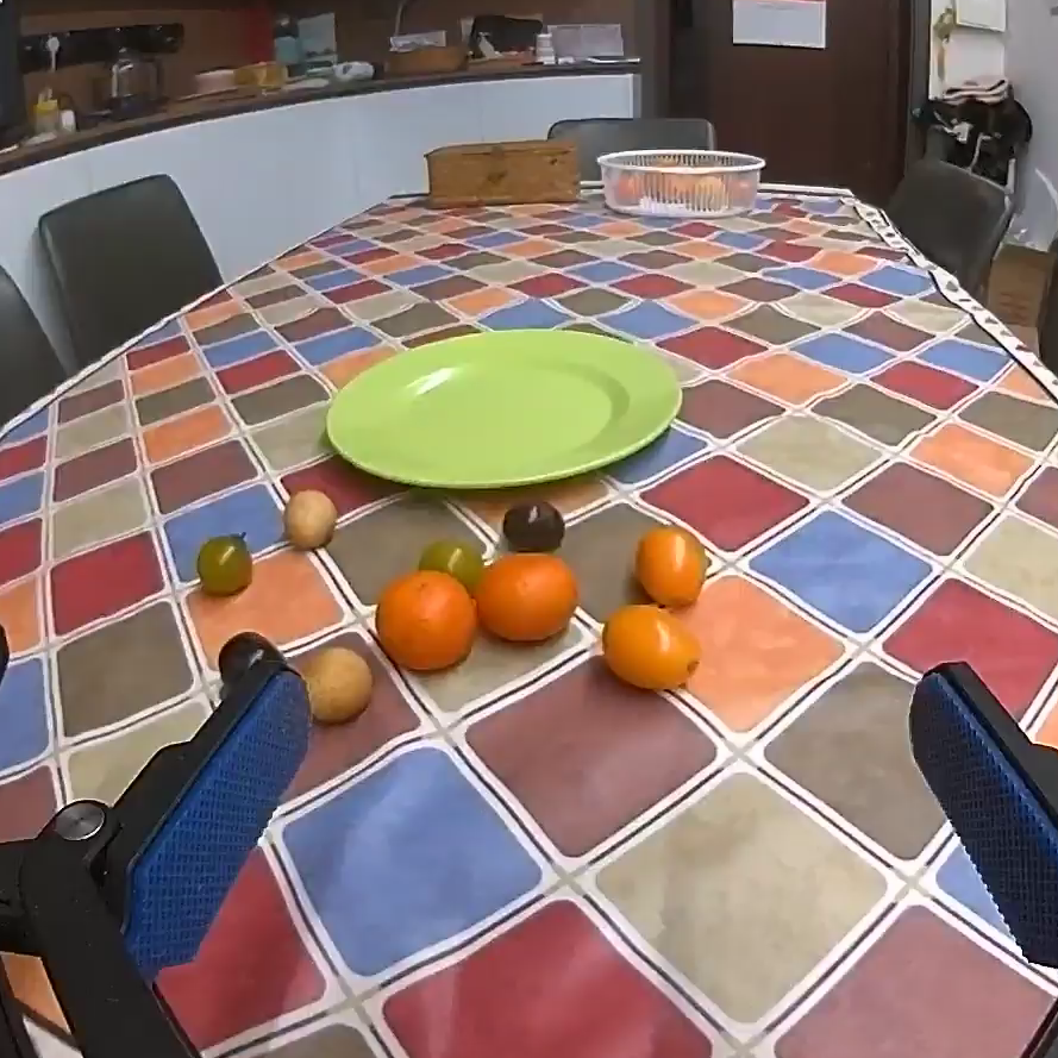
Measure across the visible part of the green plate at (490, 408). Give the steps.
Actual size ≈ 21.8 cm
Opposite edges: (326, 427), (679, 391)
Apparent size = √((679 - 326)² + (427 - 391)²) = 355 px
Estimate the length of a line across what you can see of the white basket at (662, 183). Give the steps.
Actual size ≈ 23.5 cm
Opposite edges: (602, 184), (758, 184)
Apparent size = 758 - 602 = 156 px
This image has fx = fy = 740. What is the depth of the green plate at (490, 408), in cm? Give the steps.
Distance from the camera = focal length · actual size / apparent size = 740 · 21.8 / 355 = 45.4 cm
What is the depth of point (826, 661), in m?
0.276
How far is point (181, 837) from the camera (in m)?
0.065
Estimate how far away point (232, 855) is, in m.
0.076
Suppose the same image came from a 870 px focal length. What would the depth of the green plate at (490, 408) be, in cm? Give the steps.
Distance from the camera = focal length · actual size / apparent size = 870 · 21.8 / 355 = 53.4 cm
